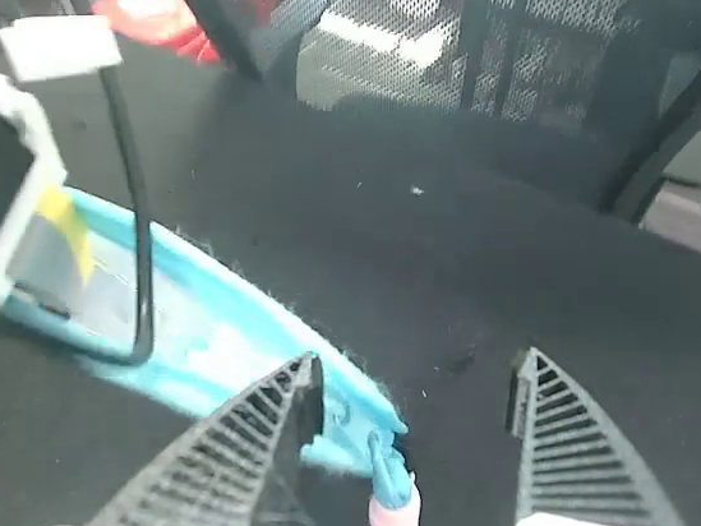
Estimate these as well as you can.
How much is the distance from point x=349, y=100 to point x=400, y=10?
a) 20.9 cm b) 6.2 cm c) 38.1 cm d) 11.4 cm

d) 11.4 cm

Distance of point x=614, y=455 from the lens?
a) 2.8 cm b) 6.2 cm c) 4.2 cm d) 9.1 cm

d) 9.1 cm

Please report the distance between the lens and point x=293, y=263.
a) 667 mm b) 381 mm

b) 381 mm

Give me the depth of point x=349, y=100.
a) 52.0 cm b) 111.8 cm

a) 52.0 cm

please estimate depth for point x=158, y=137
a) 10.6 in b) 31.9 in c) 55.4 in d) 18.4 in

d) 18.4 in

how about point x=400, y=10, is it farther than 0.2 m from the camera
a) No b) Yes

b) Yes

